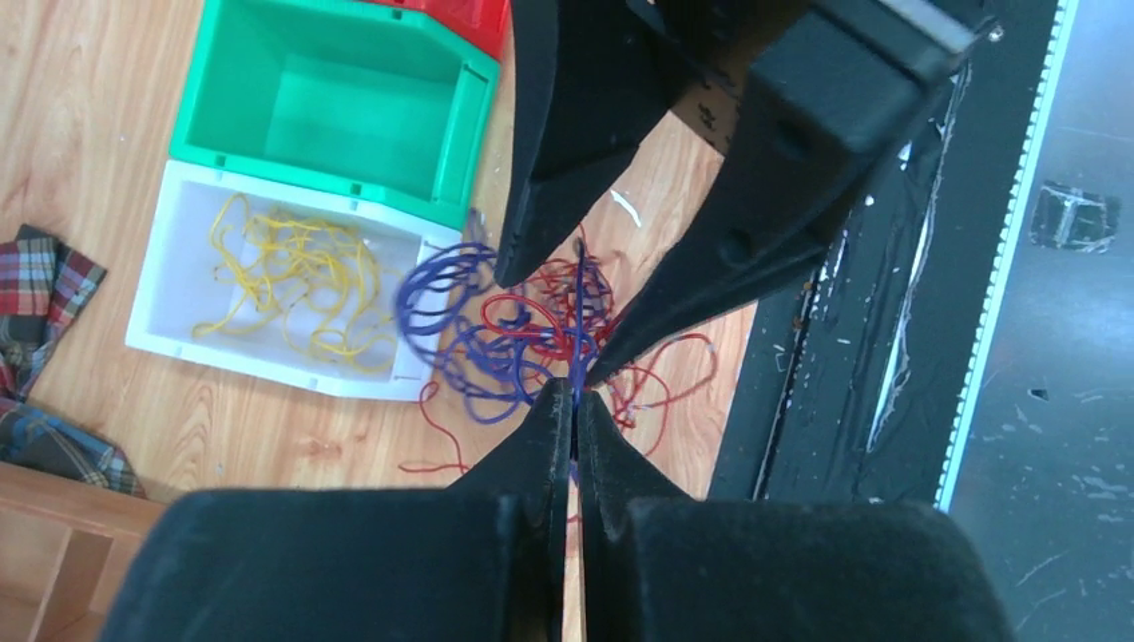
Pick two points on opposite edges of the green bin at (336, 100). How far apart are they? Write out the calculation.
True size ≈ 18.4 cm
Edge pixels: (193, 59), (483, 132)
Apparent size = √((483 - 193)² + (132 - 59)²) = 299 px
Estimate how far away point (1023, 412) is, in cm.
40.9
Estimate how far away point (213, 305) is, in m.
0.407
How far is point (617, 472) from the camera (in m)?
0.090
